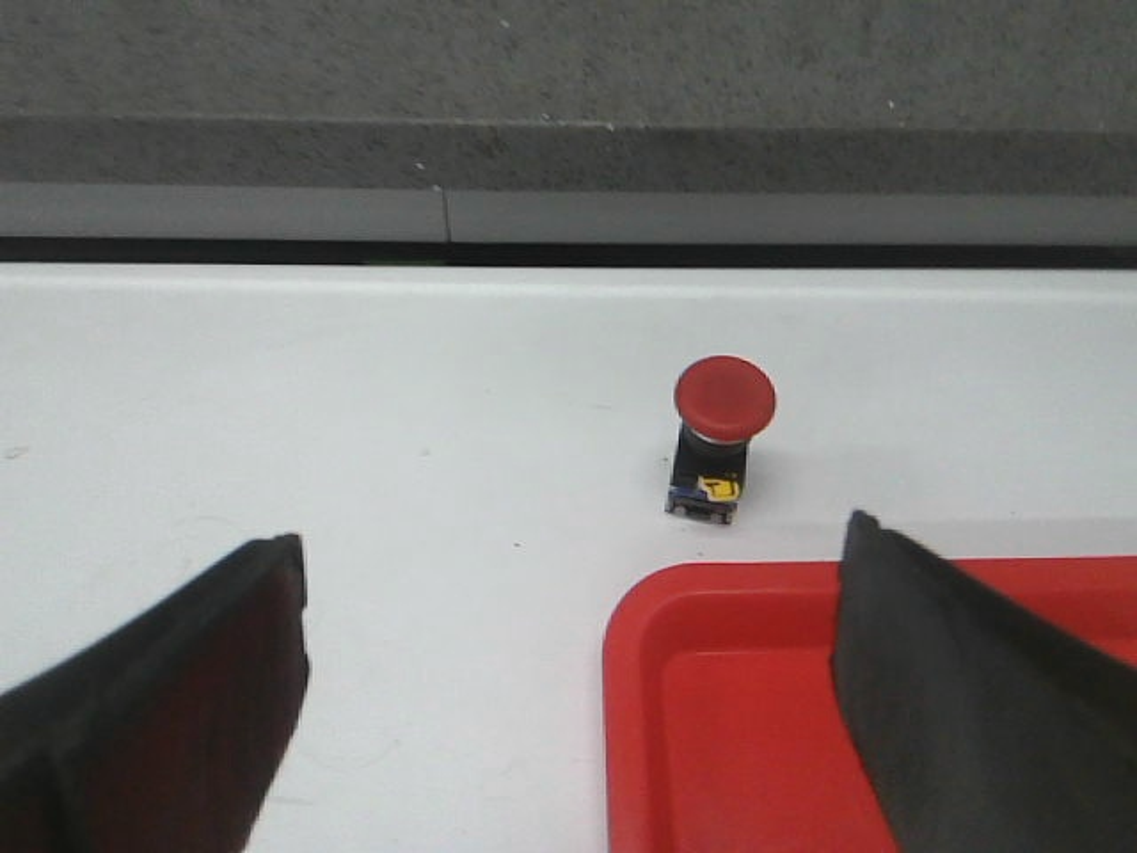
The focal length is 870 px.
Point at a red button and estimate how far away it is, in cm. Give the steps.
Pixel: (723, 398)
Opposite edges: (691, 365), (758, 431)
Apparent size = sqrt((758 - 691)^2 + (431 - 365)^2) = 94 px
Real size ≈ 3.7 cm
Depth = focal length * real size / apparent size = 870 * 3.7 / 94 = 34.2 cm
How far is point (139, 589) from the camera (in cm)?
35.9
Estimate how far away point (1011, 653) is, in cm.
7.7
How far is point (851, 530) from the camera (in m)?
0.109
